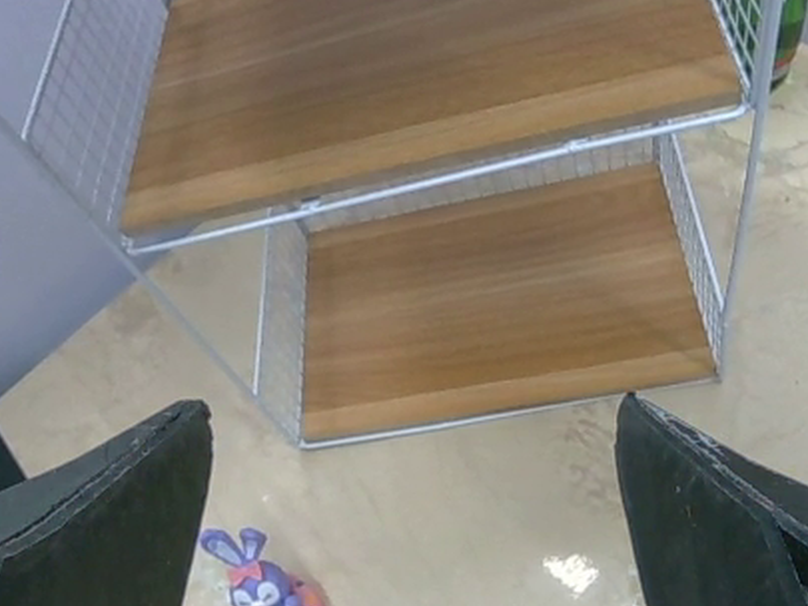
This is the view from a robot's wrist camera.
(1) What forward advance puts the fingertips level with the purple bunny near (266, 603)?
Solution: I'd say 3.7in.
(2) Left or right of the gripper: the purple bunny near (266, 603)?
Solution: Hmm, left.
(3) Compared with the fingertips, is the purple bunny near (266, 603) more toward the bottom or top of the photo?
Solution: The purple bunny near (266, 603) is closer to the bottom edge than the fingertips.
